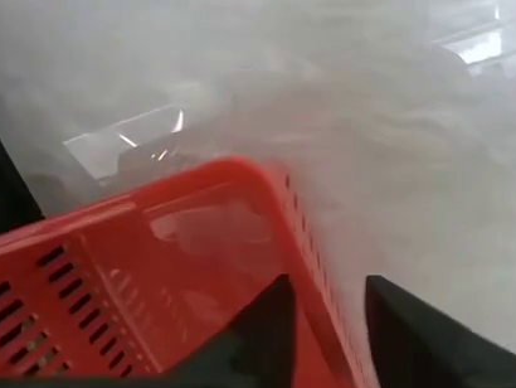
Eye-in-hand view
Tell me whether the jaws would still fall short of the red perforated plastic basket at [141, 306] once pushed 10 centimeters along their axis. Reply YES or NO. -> NO
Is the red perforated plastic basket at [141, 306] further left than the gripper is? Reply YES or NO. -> YES
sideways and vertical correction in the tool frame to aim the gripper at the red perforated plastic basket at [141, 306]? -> 8.2 centimeters left; 4.7 centimeters down
